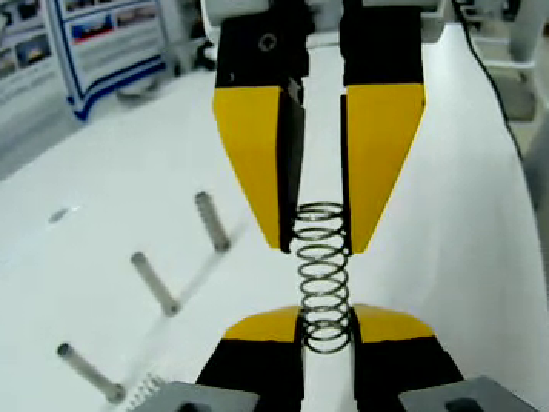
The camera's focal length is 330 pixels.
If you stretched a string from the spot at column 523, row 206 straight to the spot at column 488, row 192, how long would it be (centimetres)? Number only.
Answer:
3.9
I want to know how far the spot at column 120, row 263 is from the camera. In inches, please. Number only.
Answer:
12.2
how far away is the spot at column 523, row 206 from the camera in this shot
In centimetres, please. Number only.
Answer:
22.7
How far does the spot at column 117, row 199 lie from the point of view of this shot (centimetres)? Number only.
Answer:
43.3
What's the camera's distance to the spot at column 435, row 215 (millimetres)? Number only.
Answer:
257
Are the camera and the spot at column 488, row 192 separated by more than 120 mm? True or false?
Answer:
True.
